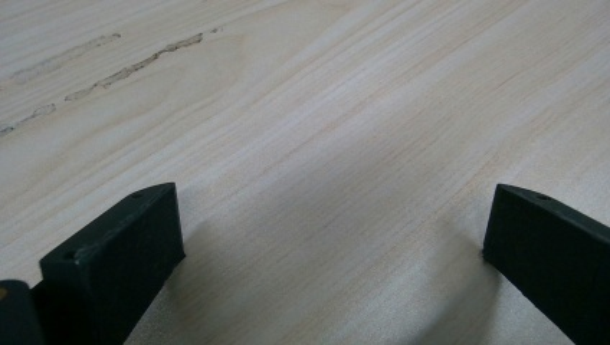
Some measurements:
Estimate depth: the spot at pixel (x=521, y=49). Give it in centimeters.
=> 13.7 centimeters
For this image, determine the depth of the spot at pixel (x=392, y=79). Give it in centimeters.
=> 12.9 centimeters
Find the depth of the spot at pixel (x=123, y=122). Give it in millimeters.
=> 119 millimeters
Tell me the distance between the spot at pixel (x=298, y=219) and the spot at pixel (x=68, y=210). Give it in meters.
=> 0.077 meters
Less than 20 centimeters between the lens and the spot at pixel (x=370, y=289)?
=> yes
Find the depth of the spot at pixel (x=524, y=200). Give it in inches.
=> 2.9 inches
